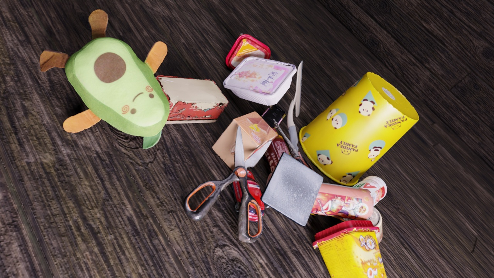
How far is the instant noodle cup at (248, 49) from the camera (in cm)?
110.9
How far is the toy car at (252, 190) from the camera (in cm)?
70.4
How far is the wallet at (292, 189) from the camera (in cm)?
67.7
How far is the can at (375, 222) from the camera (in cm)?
81.1
